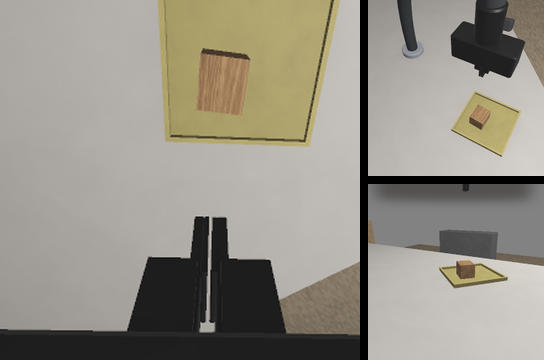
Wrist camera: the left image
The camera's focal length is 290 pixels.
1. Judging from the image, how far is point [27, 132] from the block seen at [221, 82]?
roughly 9.8 in
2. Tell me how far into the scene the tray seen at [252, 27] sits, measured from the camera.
roughly 11.0 in
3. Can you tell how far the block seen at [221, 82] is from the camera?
roughly 10.6 in
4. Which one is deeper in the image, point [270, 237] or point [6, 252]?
point [6, 252]
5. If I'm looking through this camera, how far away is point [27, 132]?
roughly 14.8 in
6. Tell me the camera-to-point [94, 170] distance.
roughly 15.5 in
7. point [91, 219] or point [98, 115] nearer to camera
point [98, 115]
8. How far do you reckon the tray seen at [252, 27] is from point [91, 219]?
roughly 13.0 in
